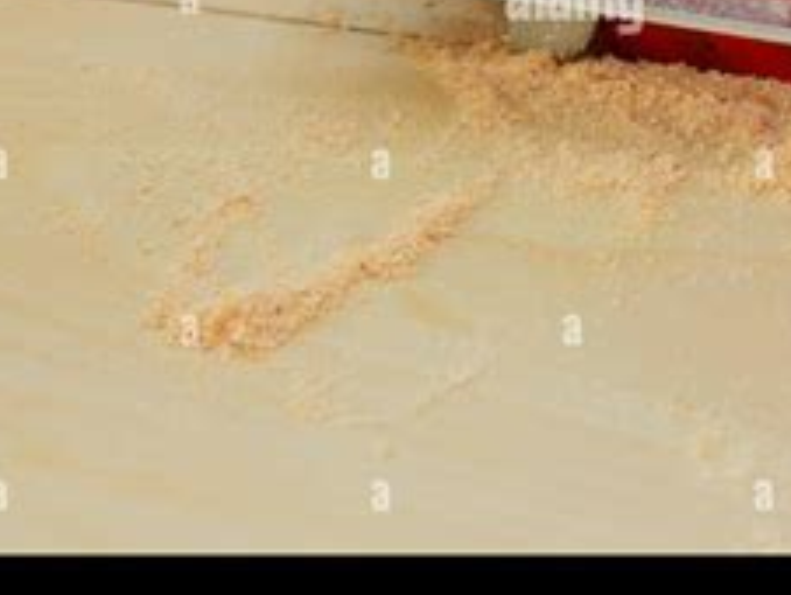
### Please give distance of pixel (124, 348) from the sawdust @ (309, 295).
Best guess: 43 millimeters.

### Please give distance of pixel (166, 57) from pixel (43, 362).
Best guess: 134 millimeters.

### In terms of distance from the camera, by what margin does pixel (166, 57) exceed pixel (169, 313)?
I'd say 103 millimeters.

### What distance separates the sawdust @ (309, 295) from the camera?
It's roughly 681 millimeters from the lens.

